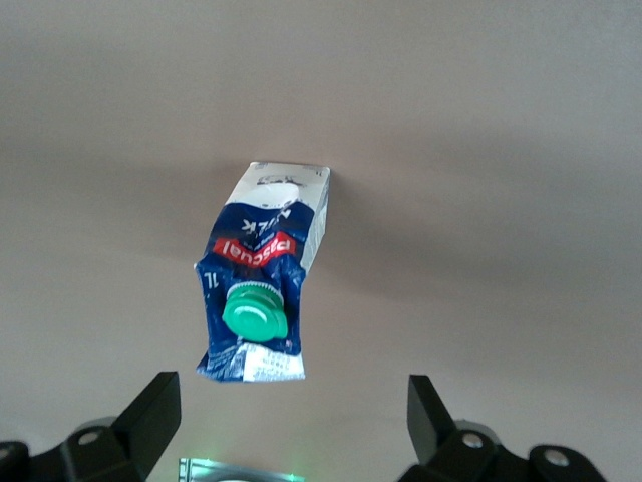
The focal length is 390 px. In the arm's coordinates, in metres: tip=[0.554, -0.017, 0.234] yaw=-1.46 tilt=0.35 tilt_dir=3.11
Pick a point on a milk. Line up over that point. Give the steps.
Milk: at (266, 291)
Spot straight below the gripper: (314, 246)
Offset right in the image ≈ -0.020 m
Offset up in the image ≈ 0.015 m, ignoring height (the point only appears below the landing spot because of the viewpoint)
Image right, in the arm's axes = (cos(yaw), sin(yaw)) = (cos(-1.46), sin(-1.46)) = (0.111, -0.994)
Image up, in the arm's axes = (-sin(yaw), cos(yaw)) = (0.994, 0.111)
Move = offset right × image right + offset up × image up = -0.020 × (0.111, -0.994) + 0.015 × (0.994, 0.111) = (0.013, 0.022) m
Goal = tip + move = (0.554, -0.017) + (0.013, 0.022) = (0.567, 0.005) m
Length of the move = √(0.013² + 0.022²) = 0.026 m
Lined up before moving (within 0.02 m)? 0.026 ≥ 0.02, so no
